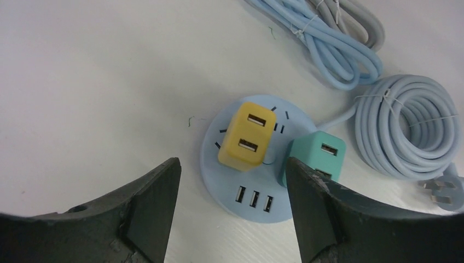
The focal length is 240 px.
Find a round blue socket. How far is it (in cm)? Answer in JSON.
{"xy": [248, 193], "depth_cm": 19.0}
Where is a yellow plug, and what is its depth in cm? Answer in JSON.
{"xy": [244, 147], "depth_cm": 15.1}
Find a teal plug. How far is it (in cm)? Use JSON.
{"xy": [318, 148], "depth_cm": 15.7}
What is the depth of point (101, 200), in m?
0.08
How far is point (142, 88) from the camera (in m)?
0.22
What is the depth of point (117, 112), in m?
0.21
